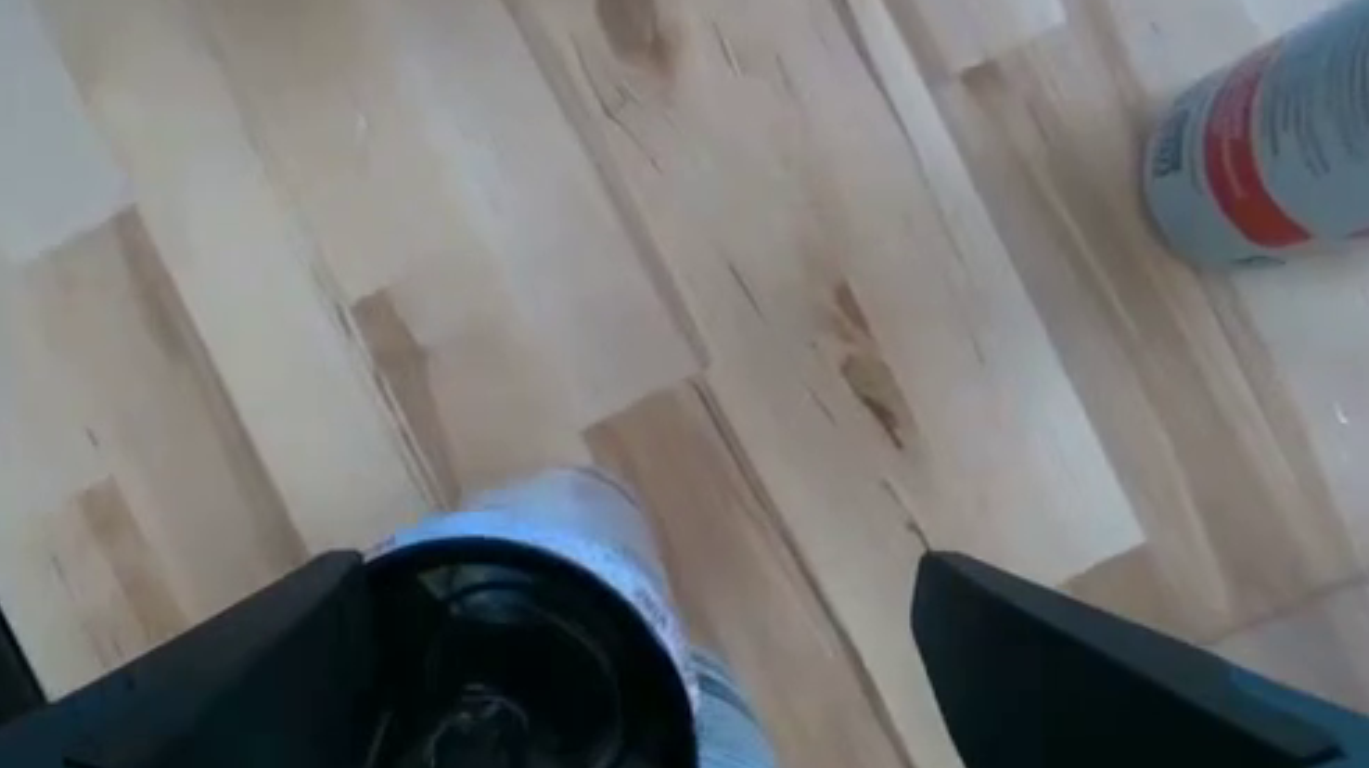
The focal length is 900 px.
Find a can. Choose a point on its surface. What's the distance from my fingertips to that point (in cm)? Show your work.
Where the fingertips would meet: pixel (655, 589), depth ~ 10.9 cm
Can: pixel (1295, 146), depth ~ 19.6 cm
Forward = object depth - fingertip depth = 19.6 - 10.9 = 8.7 cm
Right of the fingertips ~ 14.9 cm
Down from the fingertips ~ -8.2 cm
Total distance = sqrt(forward**2 + right**2 + down**2) = sqrt(8.7**2 + 14.9**2 + (-8.2)**2) = 19.1 cm
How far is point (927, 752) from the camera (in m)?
0.263
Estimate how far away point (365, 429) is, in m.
0.267
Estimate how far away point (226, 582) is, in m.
0.271
